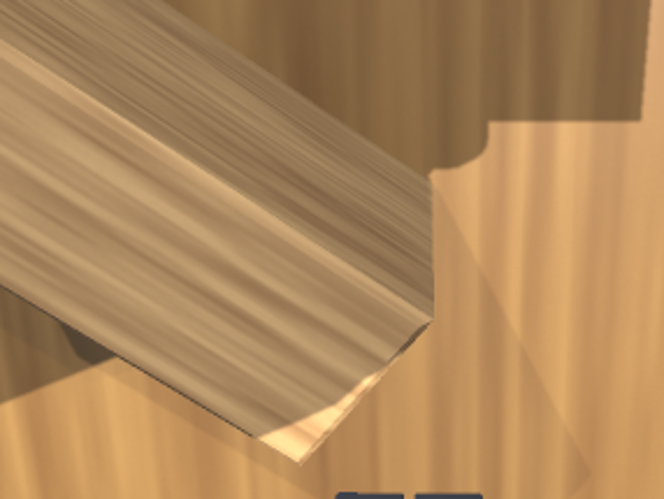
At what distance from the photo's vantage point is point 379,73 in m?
0.21

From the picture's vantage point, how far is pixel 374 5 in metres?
0.20

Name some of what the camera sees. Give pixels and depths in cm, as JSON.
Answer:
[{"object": "block", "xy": [142, 186], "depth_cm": 17.5}]

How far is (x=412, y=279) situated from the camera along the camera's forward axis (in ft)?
0.62

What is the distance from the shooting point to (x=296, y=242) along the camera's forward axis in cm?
17.8

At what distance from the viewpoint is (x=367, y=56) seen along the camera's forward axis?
0.21 metres

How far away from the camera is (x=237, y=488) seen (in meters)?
0.25

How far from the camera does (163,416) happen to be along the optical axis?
246mm
